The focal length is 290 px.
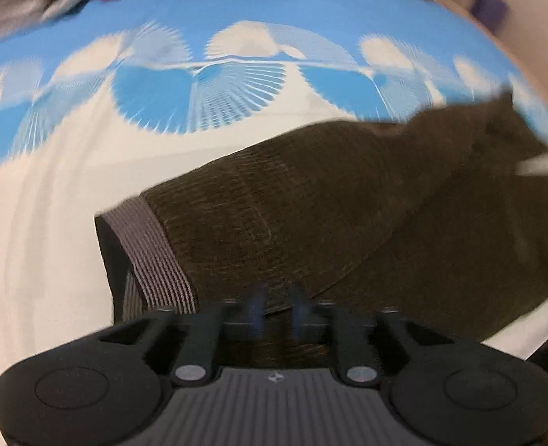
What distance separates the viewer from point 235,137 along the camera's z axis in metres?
0.348

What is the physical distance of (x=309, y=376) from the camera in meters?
0.062

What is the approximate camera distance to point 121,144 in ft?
1.038

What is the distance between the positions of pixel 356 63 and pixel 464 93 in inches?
11.46

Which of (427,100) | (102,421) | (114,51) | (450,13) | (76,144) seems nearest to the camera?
(102,421)

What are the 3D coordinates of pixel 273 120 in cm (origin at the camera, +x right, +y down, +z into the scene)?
(-0.1, -13.6, 37.2)

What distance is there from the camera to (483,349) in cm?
6.0

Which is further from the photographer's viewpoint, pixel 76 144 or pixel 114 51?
pixel 114 51

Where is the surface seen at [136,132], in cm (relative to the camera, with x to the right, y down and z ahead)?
(-17.4, -11.3, 32.7)

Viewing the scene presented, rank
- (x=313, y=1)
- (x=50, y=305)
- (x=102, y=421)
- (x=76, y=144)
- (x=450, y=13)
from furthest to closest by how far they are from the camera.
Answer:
(x=450, y=13) > (x=313, y=1) > (x=76, y=144) > (x=50, y=305) > (x=102, y=421)

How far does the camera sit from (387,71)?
0.487 meters

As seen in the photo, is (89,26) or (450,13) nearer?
(89,26)

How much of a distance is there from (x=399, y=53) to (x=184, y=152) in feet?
1.757

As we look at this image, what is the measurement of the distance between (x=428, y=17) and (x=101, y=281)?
1.161 m

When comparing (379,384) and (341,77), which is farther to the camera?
(341,77)

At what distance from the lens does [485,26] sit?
897mm

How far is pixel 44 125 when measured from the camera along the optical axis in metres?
0.309

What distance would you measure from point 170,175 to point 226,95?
0.497 feet

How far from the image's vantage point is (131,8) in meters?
0.476

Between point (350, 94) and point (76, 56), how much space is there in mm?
506

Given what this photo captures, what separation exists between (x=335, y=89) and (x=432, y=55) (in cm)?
40.3

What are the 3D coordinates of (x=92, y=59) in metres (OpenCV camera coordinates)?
(-0.325, -0.286, 0.382)

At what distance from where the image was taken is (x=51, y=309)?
216 mm
